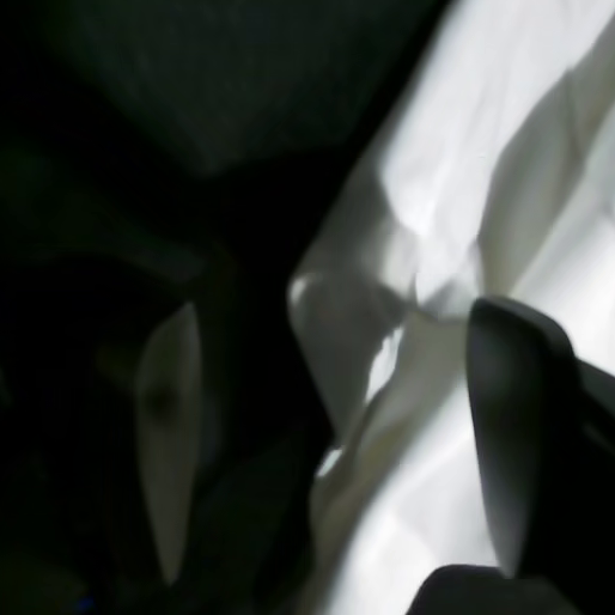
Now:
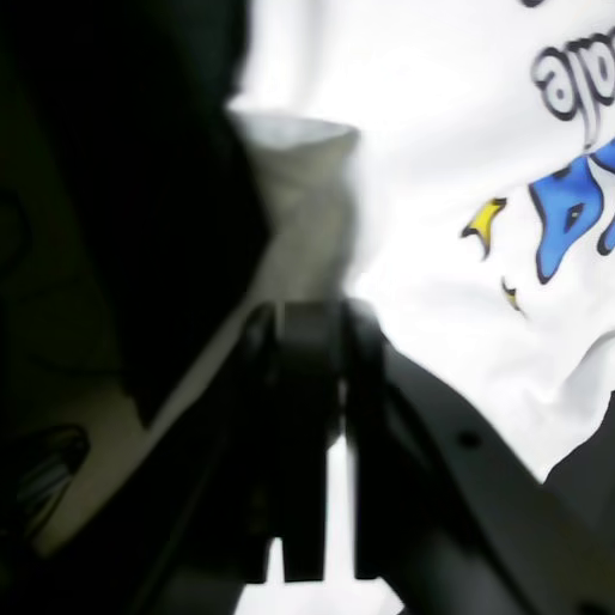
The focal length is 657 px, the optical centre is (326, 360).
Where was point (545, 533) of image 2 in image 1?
on the gripper
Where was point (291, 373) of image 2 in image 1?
moved
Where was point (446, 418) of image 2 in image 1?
on the gripper
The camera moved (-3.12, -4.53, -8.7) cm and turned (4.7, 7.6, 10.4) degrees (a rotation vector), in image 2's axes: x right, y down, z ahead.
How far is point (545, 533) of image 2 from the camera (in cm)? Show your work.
Same point in image 1: it moves with the camera, so can't triangulate
Estimated depth: about 6.8 cm
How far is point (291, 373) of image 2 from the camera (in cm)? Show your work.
Same point in image 1: it moved, so can't triangulate
Estimated depth: about 9.8 cm
